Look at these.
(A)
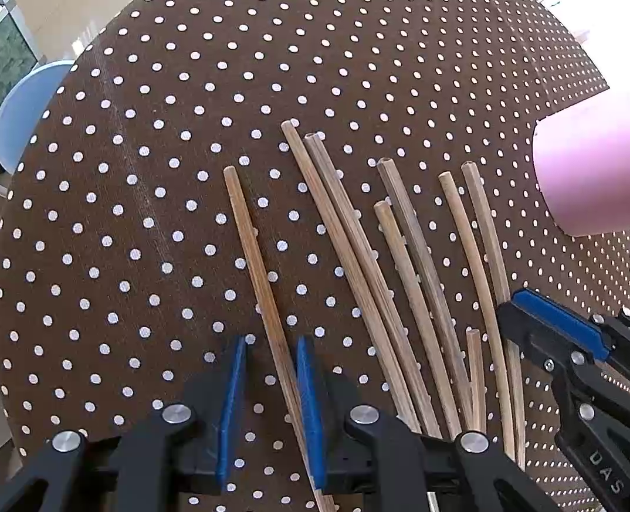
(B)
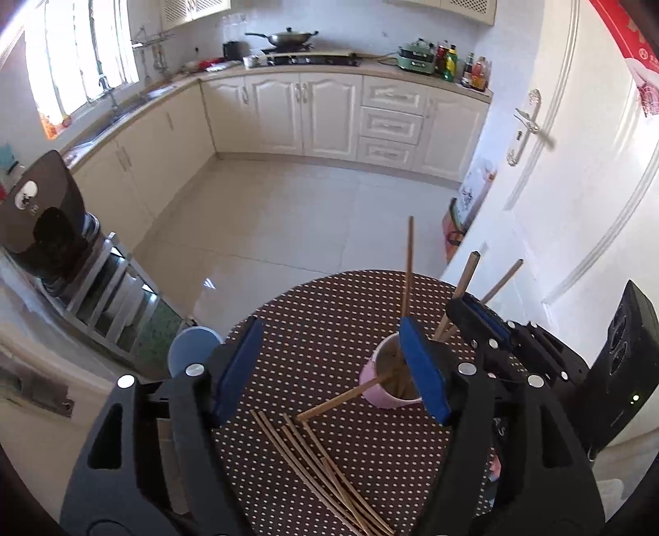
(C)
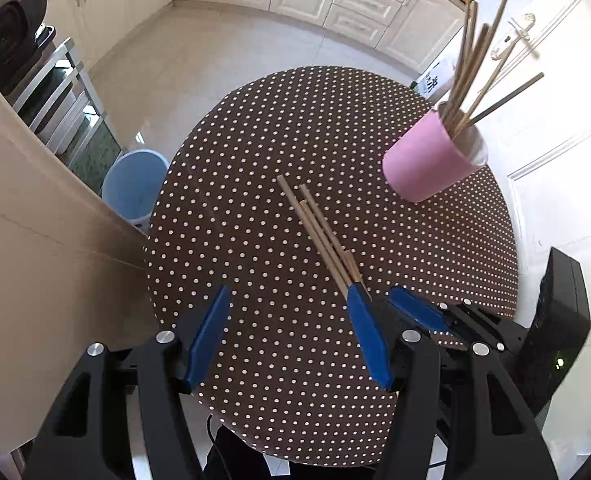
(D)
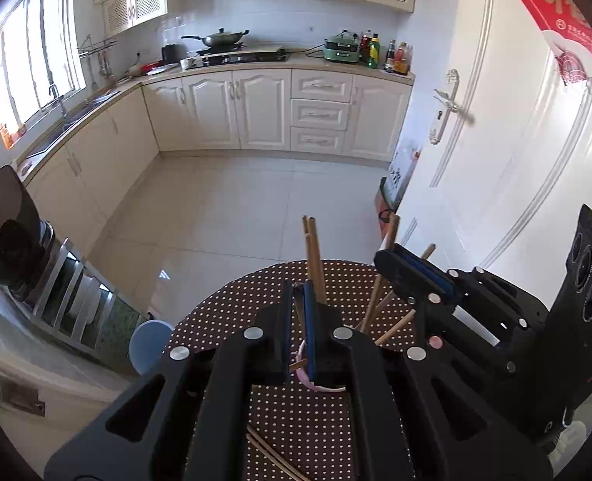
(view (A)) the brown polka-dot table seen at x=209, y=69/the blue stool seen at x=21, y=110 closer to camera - The brown polka-dot table
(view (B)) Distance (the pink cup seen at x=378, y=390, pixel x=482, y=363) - 142 millimetres
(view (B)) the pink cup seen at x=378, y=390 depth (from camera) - 236 millimetres
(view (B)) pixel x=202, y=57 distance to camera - 1633 millimetres
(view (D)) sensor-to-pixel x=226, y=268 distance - 1224 millimetres
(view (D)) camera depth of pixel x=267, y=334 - 81 millimetres
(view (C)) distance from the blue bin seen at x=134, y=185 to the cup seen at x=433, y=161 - 877 millimetres
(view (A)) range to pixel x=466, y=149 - 165 millimetres
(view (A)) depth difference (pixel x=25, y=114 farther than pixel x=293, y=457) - 381 millimetres
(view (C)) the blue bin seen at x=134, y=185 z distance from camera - 733 millimetres
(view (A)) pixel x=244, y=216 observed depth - 125 millimetres
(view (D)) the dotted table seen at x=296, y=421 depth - 268 millimetres
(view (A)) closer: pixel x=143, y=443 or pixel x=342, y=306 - Pixel x=143, y=443
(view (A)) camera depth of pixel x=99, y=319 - 106 millimetres
